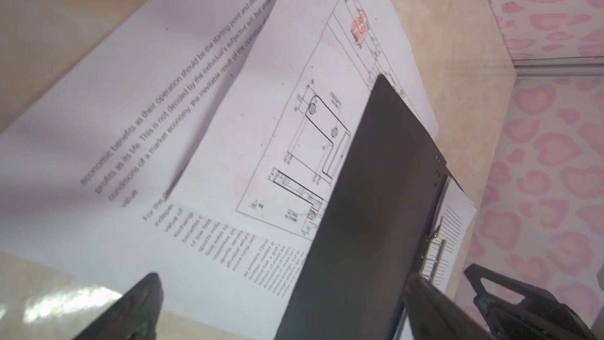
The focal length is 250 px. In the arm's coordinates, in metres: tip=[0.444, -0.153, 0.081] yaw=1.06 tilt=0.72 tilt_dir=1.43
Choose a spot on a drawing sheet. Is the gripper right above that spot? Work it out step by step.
Drawing sheet: pixel (261, 172)
Going straight down, the gripper lands at: (204, 217)
Error right in the image ≈ 0.041 m
Error up in the image ≈ 0.017 m
Image right, in the arm's axes = (cos(yaw), sin(yaw)) = (cos(1.06), sin(1.06)) = (0.489, 0.872)
Image up, in the arm's axes = (-sin(yaw), cos(yaw)) = (-0.872, 0.489)
Move = error right · image right + error up · image up = 0.041 · (0.489, 0.872) + 0.017 · (-0.872, 0.489) = (0.005, 0.044) m
New position = tip + move = (0.444, -0.153) + (0.005, 0.044) = (0.449, -0.109) m
Length of the move = √(0.005² + 0.044²) = 0.044 m
Lined up (within 0.02 m)? 0.044 ≥ 0.02, so no
